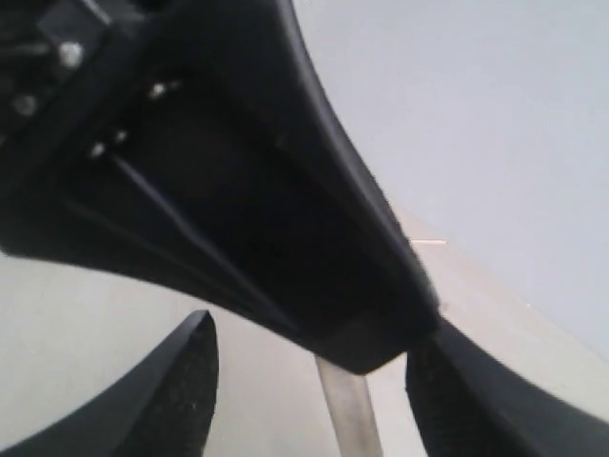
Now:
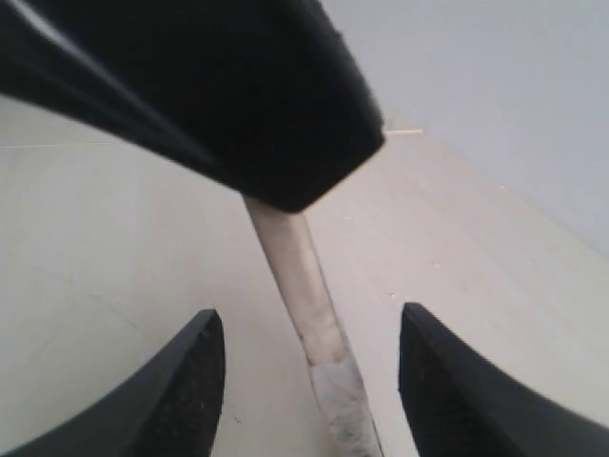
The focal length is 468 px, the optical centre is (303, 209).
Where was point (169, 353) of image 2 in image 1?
on the gripper
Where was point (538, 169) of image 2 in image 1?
[560, 289]
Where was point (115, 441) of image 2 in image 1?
on the gripper
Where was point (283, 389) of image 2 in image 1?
out of view
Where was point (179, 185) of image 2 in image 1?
hidden
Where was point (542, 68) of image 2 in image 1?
[560, 193]
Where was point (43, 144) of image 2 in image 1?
hidden
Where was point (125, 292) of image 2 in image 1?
hidden
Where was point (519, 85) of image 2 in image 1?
[537, 206]
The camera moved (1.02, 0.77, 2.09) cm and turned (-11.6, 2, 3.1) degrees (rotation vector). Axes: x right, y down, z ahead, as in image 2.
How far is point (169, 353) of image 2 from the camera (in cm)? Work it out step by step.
Same point in image 1: it moves with the camera, so can't triangulate
Estimated depth ≈ 9.3 cm
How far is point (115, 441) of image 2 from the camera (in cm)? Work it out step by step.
Same point in image 1: it moves with the camera, so can't triangulate
Estimated depth ≈ 6.5 cm
